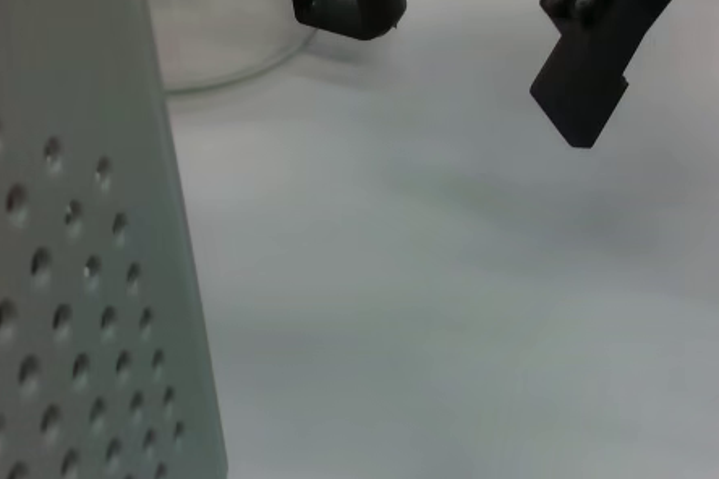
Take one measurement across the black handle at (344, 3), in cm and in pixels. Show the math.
Actual span: about 4.0 cm
Endpoints: (293, 3), (405, 3)
Span in pixels = 405 - 293 = 112 px
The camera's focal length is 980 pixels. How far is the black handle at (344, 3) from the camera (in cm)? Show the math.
Depth = focal length * actual span / span in pixels = 980 * 4.0 / 112 = 35.0 cm
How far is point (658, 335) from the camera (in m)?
0.277
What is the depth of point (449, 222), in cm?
31.4
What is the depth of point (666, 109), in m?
0.350
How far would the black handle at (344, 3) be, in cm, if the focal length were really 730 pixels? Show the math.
Depth = focal length * actual span / span in pixels = 730 * 4.0 / 112 = 26.1 cm
